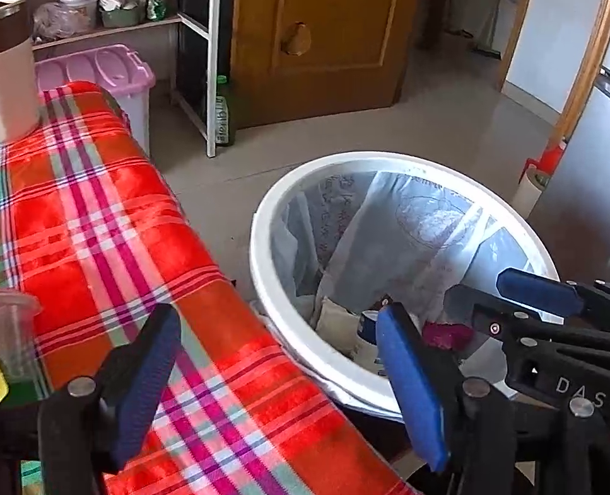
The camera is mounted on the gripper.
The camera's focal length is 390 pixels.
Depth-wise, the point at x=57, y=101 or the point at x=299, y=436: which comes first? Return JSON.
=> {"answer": "point at x=299, y=436"}
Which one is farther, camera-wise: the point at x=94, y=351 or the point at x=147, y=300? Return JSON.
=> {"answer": "point at x=147, y=300"}
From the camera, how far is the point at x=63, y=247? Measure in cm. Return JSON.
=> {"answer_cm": 21.8}
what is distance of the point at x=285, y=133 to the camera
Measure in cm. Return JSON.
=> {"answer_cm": 133.8}
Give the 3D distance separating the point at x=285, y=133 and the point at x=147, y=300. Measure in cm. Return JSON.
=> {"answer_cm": 121.1}
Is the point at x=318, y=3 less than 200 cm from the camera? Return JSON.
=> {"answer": true}
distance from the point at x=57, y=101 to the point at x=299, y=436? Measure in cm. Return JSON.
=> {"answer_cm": 40.3}
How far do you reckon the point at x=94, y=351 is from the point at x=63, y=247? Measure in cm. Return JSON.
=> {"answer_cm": 8.2}
